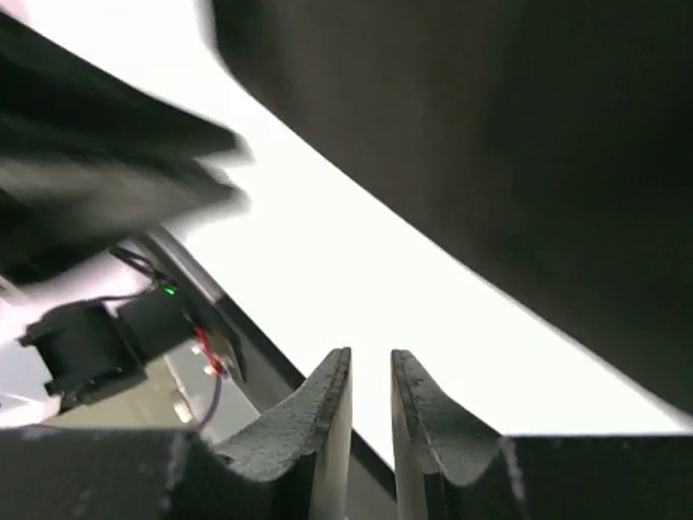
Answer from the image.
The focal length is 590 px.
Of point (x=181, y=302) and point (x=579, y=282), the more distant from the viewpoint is point (x=181, y=302).
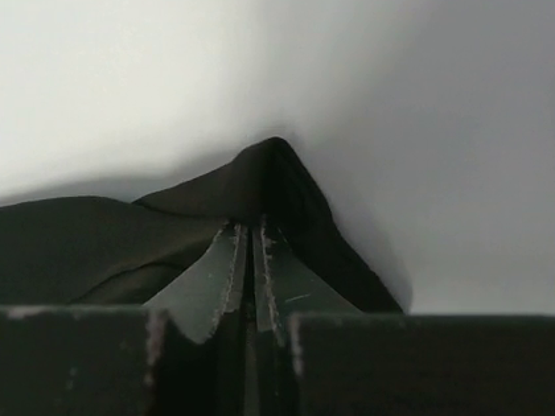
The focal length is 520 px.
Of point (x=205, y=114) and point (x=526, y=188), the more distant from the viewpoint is point (x=205, y=114).
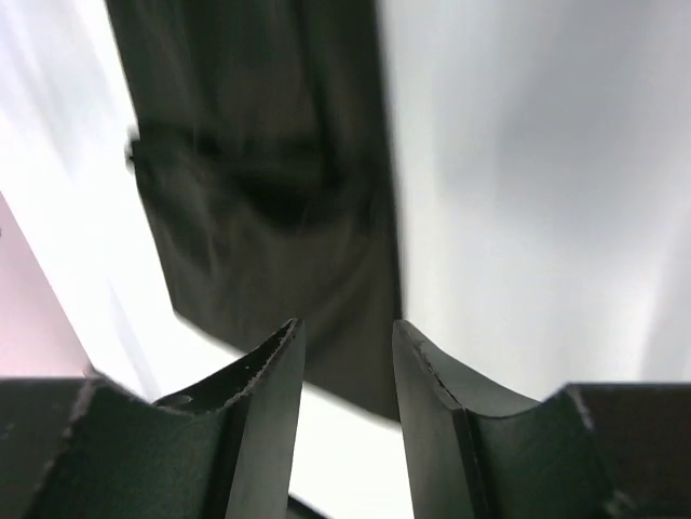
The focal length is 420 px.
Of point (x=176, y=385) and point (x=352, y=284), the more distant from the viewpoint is point (x=176, y=385).
